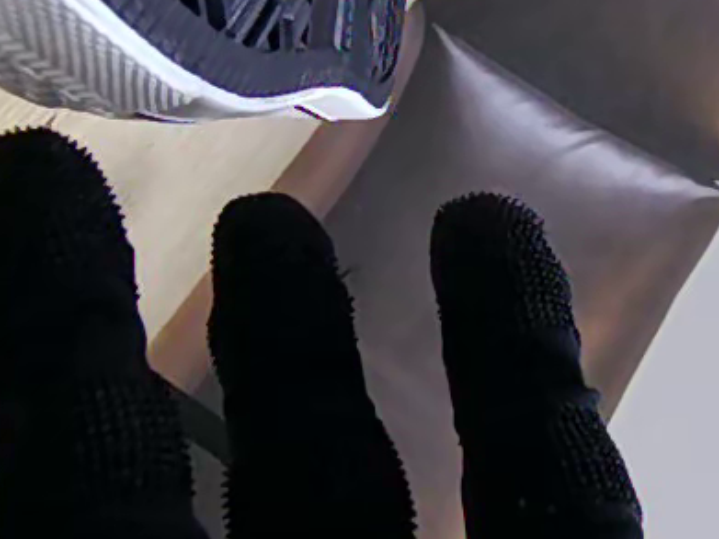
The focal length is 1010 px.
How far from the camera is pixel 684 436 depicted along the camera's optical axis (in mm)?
525

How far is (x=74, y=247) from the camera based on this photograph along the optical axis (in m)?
0.10

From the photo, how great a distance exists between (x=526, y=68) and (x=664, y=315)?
0.524ft

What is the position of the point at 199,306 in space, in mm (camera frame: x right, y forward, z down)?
(-81, 510, 18)

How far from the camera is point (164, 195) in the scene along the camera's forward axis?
0.38 meters

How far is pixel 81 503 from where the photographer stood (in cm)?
9.1

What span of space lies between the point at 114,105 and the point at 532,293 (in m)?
0.06

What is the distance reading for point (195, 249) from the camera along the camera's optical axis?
47.3cm

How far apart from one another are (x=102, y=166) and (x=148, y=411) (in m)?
0.23

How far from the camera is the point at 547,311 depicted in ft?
0.40

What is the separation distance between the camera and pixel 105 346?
9.8 centimetres

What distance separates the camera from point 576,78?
58.2 cm

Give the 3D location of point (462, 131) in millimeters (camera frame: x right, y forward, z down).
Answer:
(58, 568, -79)

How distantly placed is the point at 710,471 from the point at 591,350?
0.273 ft

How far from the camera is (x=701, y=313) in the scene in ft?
1.79

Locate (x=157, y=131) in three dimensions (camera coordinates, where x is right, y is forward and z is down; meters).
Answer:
(-0.068, 0.333, -0.047)
